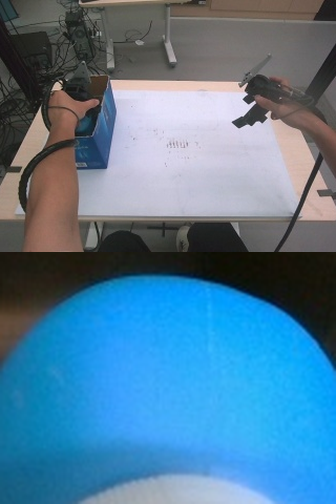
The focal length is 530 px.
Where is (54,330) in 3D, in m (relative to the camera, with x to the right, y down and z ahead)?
(-0.015, -0.006, 0.068)

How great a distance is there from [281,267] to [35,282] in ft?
0.371

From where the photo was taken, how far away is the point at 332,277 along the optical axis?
102 mm

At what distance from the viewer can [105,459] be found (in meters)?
0.064

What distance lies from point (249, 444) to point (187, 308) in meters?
0.019

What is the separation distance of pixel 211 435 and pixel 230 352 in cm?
1.1

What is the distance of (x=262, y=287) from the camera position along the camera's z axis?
0.499 ft

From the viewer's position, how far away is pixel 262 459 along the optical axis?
69 millimetres

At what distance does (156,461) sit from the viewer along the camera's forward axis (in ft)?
0.215

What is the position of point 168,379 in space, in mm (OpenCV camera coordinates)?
(0, 0, 67)

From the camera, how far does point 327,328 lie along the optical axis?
0.337 ft

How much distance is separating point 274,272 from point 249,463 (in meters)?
0.082

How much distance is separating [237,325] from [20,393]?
29 mm

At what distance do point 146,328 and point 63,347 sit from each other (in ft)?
0.035

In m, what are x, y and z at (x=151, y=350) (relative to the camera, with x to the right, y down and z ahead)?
(-0.002, -0.003, 0.067)

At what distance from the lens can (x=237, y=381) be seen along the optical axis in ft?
0.228

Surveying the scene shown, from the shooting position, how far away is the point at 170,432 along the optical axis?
2.60 inches

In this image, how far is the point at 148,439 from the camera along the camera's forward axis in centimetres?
6.5
